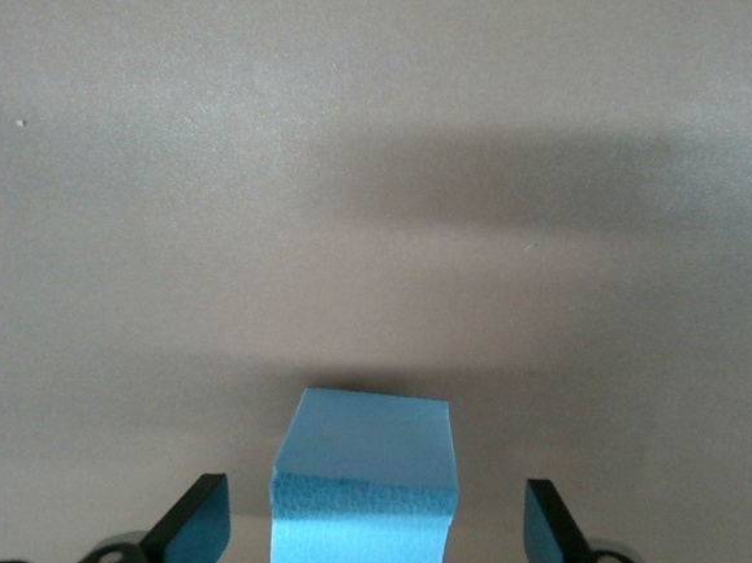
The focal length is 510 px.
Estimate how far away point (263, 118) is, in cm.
17.5
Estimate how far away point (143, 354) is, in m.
0.202
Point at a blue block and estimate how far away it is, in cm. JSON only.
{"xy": [366, 493], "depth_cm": 14.6}
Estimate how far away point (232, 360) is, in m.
0.203
